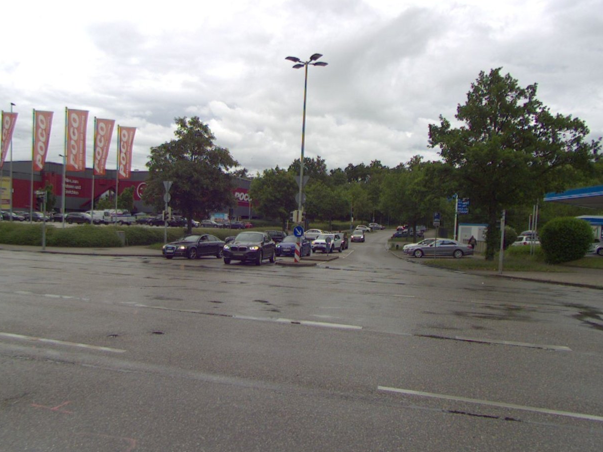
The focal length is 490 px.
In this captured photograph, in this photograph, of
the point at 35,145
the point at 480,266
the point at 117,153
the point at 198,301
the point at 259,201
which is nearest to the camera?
the point at 198,301

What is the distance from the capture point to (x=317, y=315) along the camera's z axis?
862 cm

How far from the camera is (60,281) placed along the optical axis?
433 inches

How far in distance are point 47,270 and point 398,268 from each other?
1446 cm

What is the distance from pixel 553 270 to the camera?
24405 millimetres

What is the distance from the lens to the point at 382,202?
186 ft

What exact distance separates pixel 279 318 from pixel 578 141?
82.7 ft

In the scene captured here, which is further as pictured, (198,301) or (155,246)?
(155,246)

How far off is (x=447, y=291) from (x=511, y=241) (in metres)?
28.3

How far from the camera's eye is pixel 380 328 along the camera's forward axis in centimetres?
776

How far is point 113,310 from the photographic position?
771cm

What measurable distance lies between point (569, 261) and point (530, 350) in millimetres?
27031

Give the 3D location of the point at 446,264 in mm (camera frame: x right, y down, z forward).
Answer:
(8507, 2239, 30665)

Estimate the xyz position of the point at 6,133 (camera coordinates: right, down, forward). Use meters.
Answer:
(-21.13, -6.43, 33.13)

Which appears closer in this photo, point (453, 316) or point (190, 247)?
point (453, 316)

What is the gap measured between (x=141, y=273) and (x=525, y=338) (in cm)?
1020

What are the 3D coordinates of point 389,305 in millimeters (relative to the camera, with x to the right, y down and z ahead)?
(1762, 1571, 10344)

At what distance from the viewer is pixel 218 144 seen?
3663 centimetres

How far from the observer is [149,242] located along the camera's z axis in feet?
114

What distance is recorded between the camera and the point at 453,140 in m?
29.1

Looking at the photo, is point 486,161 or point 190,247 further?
point 486,161

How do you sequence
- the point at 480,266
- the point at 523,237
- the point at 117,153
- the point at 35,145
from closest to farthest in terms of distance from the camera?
the point at 480,266, the point at 35,145, the point at 117,153, the point at 523,237

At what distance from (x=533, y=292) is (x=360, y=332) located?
921 centimetres
